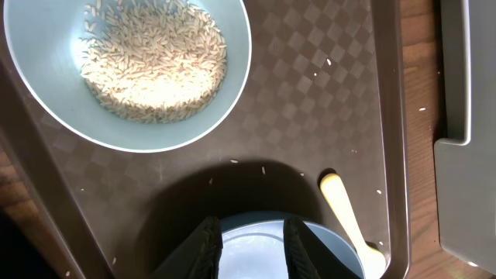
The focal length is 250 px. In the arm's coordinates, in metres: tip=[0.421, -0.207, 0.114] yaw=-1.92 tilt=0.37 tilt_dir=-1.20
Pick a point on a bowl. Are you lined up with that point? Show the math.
Bowl: at (43, 23)
Where the gripper would land: (208, 151)
Error right in the picture ≈ -0.090 m
Error up in the picture ≈ 0.084 m
Picture right, in the arm's axes = (cos(yaw), sin(yaw)) = (cos(-1.92), sin(-1.92)) = (-0.342, -0.940)
Picture up, in the arm's axes = (-sin(yaw), cos(yaw)) = (0.940, -0.342)
Move = error right · picture right + error up · picture up = -0.090 · (-0.342, -0.940) + 0.084 · (0.940, -0.342) = (0.110, 0.056) m
Goal = tip + move = (0.421, -0.207) + (0.110, 0.056) = (0.531, -0.151) m
Distance to move = √(0.110² + 0.056²) = 0.123 m
Lined up (within 0.02 m)? 0.123 ≥ 0.02, so no
